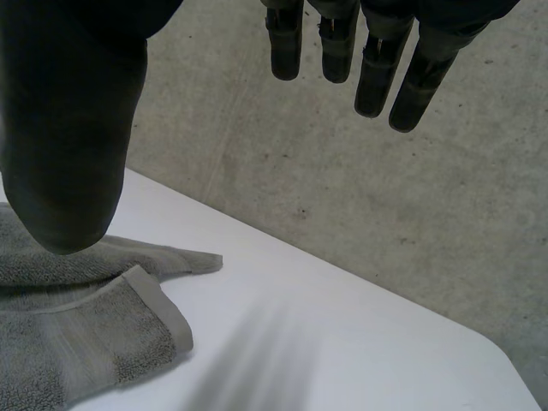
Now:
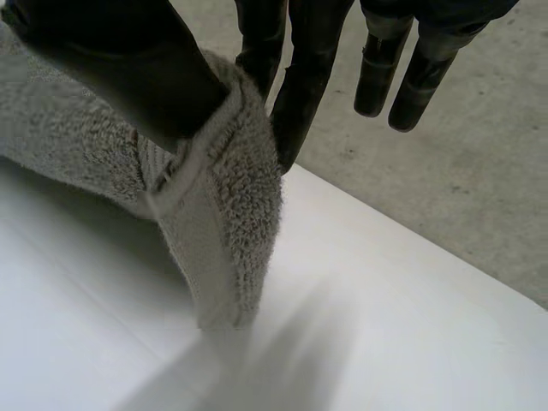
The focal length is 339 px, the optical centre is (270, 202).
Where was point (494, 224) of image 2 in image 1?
[440, 269]
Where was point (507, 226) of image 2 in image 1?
[450, 270]
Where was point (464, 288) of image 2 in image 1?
[424, 339]
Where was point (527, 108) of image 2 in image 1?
[453, 167]
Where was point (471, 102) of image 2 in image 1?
[407, 163]
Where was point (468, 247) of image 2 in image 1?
[420, 291]
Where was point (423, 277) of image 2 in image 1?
[389, 339]
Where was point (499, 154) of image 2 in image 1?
[436, 207]
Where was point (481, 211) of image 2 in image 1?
[427, 258]
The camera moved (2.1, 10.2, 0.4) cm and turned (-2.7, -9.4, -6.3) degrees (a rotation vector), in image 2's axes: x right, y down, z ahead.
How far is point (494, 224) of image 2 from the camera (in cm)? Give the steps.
In image 1: (440, 269)
Lens distortion: small
Without the rotation = (440, 269) rotated by (2.7, 9.4, 6.3) degrees = (506, 282)
Shift in y = 282 - 224 = 58 px
Pixels from centre = 282 - 202 = 80 px
Depth = (focal length · move down - pixels from centre · move ahead) / shift = (339 · 10.2 - 80 · 0.4) / 58 = (3457.8 - 32) / 58 = 3425.8 / 58 = 59.1 cm
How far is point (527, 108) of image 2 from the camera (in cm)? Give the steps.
In image 1: (453, 167)
Lens distortion: small
Without the rotation = (453, 167) rotated by (2.7, 9.4, 6.3) degrees = (538, 172)
Shift in y = 172 - 108 = 64 px
Pixels from centre = 172 - 202 = -30 px
Depth = (focal length · move down - pixels from centre · move ahead) / shift = (339 · 10.2 - (-30) · 0.4) / 64 = (3457.8 - (-12)) / 64 = 3469.8 / 64 = 54.2 cm
